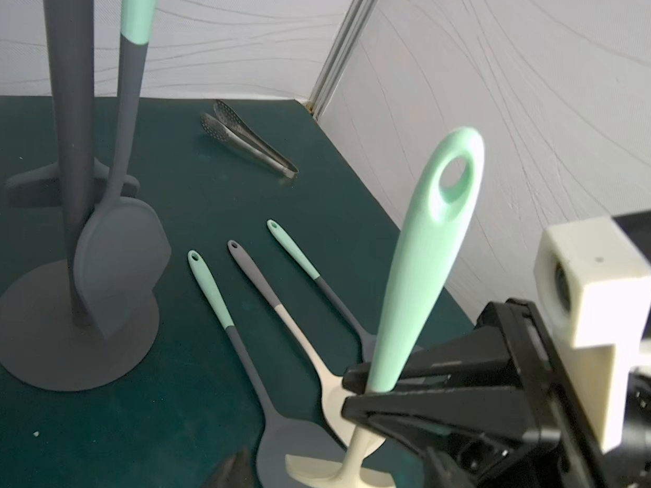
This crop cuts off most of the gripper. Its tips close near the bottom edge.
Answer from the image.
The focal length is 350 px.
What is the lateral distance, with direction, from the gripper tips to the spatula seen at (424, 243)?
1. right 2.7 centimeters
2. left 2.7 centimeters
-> 1.
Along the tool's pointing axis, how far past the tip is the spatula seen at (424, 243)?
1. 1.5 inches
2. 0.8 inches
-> 1.
